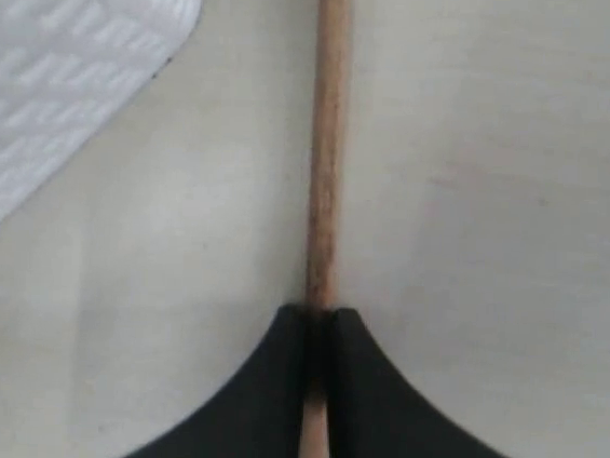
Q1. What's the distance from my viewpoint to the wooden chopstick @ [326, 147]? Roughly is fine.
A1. About 11cm

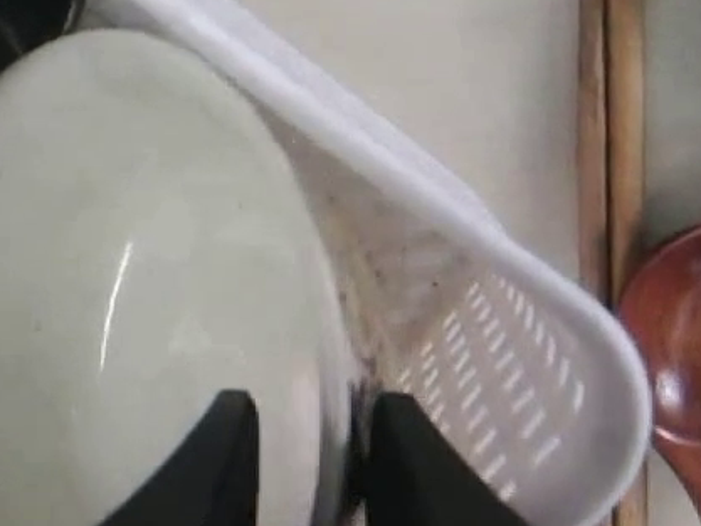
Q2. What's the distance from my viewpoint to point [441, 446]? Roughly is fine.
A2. About 10cm

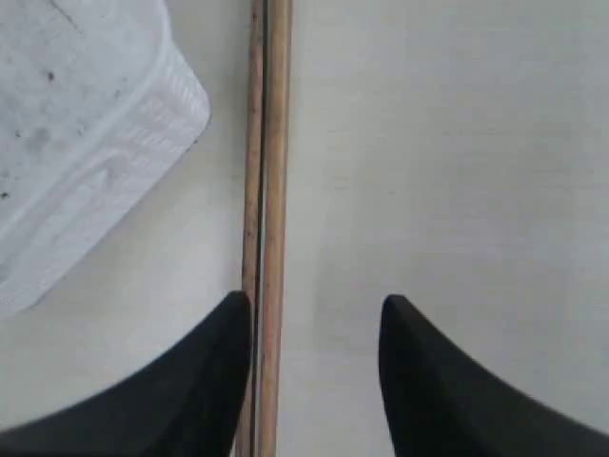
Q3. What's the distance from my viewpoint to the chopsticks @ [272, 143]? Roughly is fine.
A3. About 20cm

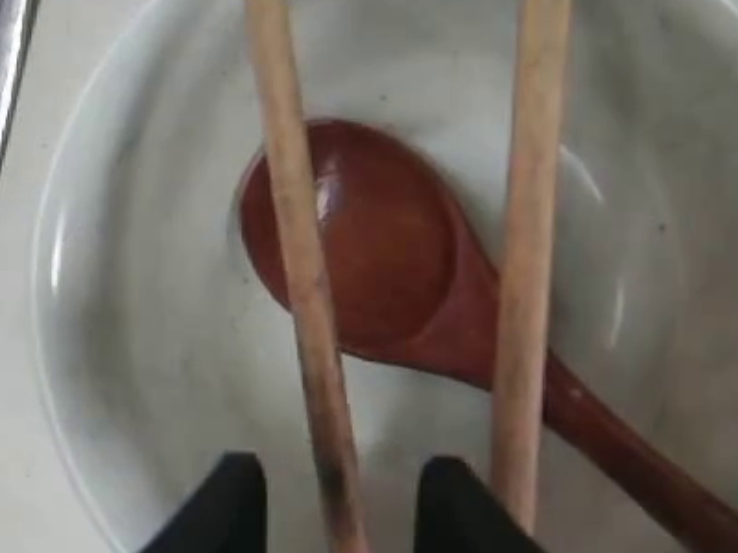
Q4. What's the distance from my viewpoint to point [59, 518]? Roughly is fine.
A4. About 21cm

